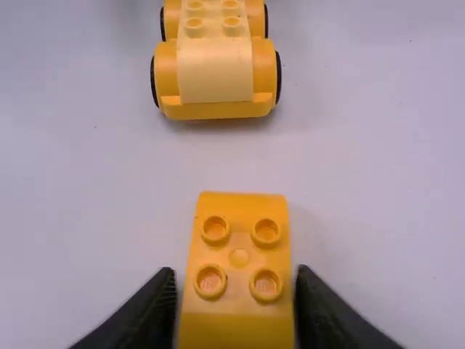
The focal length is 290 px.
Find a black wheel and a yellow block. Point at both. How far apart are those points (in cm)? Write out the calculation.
Black wheel: pixel (152, 68), depth ≈ 13.2 cm
Yellow block: pixel (237, 286), depth ≈ 8.4 cm
Difference in the image plane ≈ 9.2 cm
Depth difference = 13.2 - 8.4 = 4.8 cm
Straight-line distance = √(difference in the image plane² + depth difference²) = √(9.2² + 4.8²) = 10.4 cm
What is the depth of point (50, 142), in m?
0.143
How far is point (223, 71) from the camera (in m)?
0.122
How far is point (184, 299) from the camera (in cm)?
8.2
